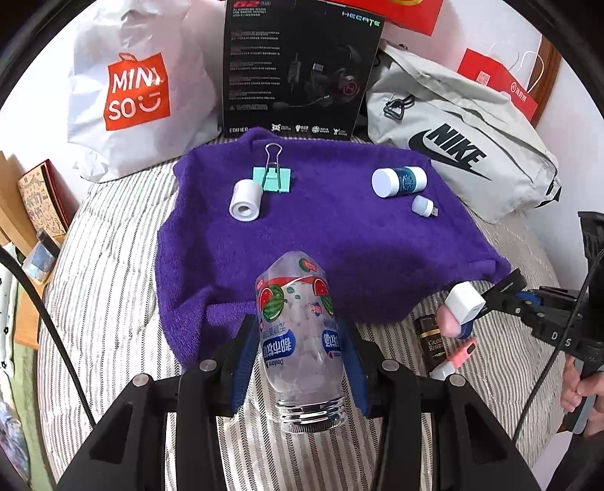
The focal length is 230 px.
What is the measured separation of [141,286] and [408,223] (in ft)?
0.966

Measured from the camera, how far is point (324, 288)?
0.346 ft

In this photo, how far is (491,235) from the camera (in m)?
0.284

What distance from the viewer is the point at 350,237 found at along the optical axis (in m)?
0.228

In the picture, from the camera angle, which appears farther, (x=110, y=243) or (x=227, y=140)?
(x=227, y=140)

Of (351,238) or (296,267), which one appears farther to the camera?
(351,238)

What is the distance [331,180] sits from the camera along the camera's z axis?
27.3 cm

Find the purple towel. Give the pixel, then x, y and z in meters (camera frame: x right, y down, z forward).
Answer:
(321, 234), at (0.022, -0.027, 0.225)

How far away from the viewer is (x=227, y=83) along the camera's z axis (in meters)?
0.235

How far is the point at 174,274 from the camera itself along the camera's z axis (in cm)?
14.8

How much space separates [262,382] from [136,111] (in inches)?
11.74

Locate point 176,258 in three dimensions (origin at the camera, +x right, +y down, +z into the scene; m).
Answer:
(-0.091, -0.003, 0.156)

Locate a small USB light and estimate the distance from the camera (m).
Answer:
[423, 206], 0.250 m

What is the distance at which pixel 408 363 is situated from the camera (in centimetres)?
17.0

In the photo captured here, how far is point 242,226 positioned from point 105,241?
0.169m

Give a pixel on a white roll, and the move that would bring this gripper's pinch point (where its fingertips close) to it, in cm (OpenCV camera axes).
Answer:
(245, 200), offset (-4.8, -9.0, 7.1)

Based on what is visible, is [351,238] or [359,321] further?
[351,238]

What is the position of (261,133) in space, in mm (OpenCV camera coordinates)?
(-46, -162, 257)

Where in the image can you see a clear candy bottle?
(295,295)

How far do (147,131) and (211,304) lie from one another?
228mm

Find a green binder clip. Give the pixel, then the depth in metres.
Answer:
(273, 178), 0.242 metres

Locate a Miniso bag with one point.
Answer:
[136, 91]

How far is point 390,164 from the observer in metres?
0.297
